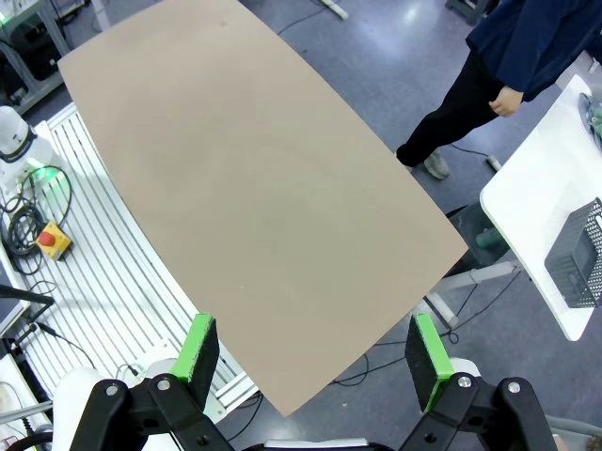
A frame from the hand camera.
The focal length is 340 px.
**Question:** Which object has the greater depth, the spot at pixel (x=219, y=365) or the spot at pixel (x=464, y=57)?
**Answer:** The spot at pixel (x=464, y=57)

**Question:** What's the distance to the red stop button seen at (x=48, y=240) from the camera position in metres?
**Answer:** 0.697 m

**Question:** Straight-line distance, the red stop button seen at (x=48, y=240) to the spot at pixel (x=515, y=291) in metres?
**Answer:** 2.223 m

**Question:** Say the depth of the spot at pixel (x=534, y=25). [metres]
**Answer:** 0.664 m

